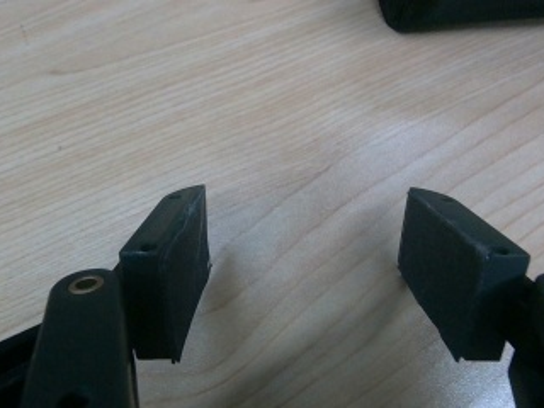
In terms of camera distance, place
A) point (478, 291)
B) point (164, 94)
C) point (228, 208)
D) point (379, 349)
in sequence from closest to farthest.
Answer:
point (478, 291) → point (379, 349) → point (228, 208) → point (164, 94)

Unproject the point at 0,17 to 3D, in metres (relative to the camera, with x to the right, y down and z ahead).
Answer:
(-0.127, -0.087, 0.172)

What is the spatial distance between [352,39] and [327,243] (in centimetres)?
8.8

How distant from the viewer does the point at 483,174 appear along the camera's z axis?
12.1 centimetres

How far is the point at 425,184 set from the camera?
12.1 centimetres

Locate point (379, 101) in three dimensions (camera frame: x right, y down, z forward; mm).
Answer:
(40, -38, 136)

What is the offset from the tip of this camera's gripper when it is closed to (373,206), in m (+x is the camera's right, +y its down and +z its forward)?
(0.023, -0.007, 0.005)

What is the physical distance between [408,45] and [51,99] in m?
0.145

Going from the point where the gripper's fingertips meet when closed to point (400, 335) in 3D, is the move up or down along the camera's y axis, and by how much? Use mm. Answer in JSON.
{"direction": "down", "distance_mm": 29}

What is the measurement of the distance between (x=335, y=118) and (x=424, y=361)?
0.274ft

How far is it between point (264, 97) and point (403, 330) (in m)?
0.094

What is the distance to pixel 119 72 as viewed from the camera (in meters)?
0.152

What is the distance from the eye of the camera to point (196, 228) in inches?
3.45

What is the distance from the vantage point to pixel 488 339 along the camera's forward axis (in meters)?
0.069

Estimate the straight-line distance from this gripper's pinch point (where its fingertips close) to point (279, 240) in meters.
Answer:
0.009

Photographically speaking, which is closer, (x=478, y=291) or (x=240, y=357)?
(x=478, y=291)

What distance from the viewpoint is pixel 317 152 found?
0.129 meters

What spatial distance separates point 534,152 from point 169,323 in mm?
127

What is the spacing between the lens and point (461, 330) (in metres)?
0.071

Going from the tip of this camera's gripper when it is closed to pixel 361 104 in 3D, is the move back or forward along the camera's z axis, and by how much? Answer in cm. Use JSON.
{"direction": "forward", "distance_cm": 2.3}

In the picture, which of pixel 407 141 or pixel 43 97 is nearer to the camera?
pixel 407 141

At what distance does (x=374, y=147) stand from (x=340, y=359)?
7.0 cm

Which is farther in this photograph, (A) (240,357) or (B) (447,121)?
(B) (447,121)

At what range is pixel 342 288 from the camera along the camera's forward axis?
4.28 inches

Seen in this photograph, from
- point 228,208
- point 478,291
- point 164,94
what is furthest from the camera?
point 164,94

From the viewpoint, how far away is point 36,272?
4.63 inches

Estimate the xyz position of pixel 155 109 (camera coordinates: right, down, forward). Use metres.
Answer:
(-0.045, -0.036, 0.142)
